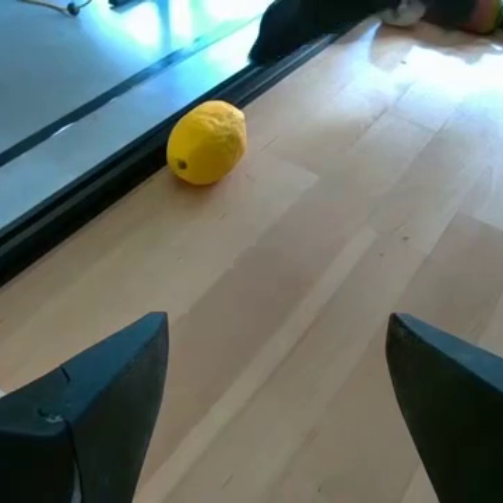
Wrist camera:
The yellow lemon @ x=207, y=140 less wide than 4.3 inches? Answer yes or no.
Yes.

